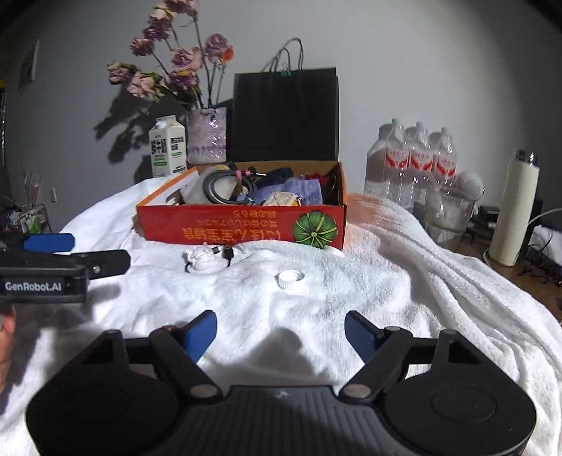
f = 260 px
When you look at this photo, can you tell me which of the two, pixel x=148, y=324 or pixel x=462, y=155, is positioned farther away from the camera that took it?
pixel x=462, y=155
Which is nearer to us in this shot, pixel x=113, y=124 or pixel x=154, y=275?
pixel x=154, y=275
How far into the scene is pixel x=324, y=65, counting from the camera? Report lengths in centimetres.
54.0 centimetres
what depth is pixel x=188, y=207 at
Report lengths in centimetres.
36.1 centimetres
